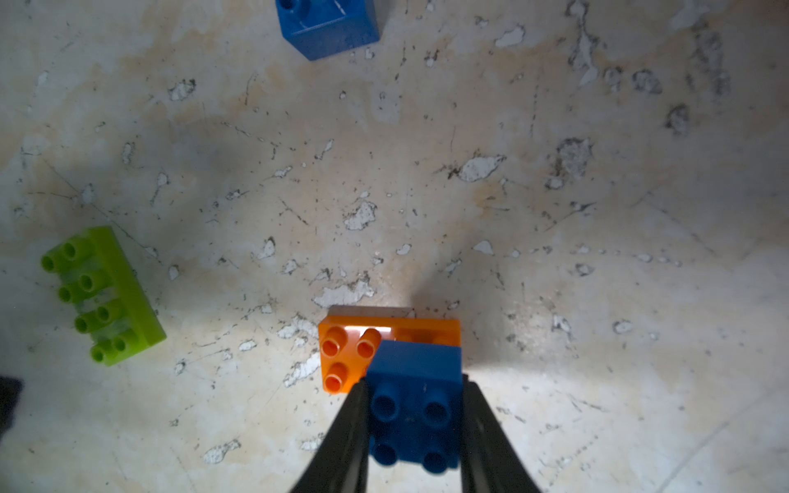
With respect to the fingers, the oblong orange brick at (341, 354) is located on the left.
Taken left-right from the claw, the square blue brick at (416, 410) is located 3 mm right.
